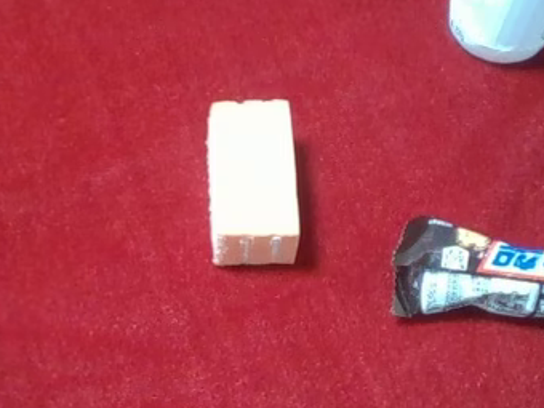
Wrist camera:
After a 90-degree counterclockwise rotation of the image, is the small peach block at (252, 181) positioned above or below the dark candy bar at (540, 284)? below
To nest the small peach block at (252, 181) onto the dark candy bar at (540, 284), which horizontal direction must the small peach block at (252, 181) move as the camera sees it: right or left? right
